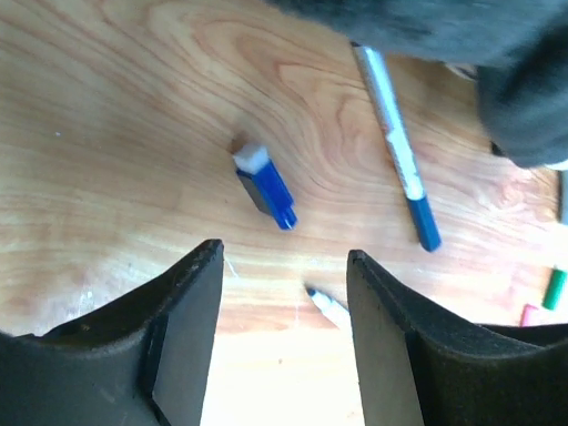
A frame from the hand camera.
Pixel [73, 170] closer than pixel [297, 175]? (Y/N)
Y
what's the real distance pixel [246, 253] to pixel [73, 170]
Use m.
0.079 m
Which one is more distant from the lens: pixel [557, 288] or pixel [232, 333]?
pixel [557, 288]
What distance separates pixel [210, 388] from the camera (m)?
0.197 m
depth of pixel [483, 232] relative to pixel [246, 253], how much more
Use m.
0.126 m
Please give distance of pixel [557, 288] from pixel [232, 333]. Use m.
0.369 m
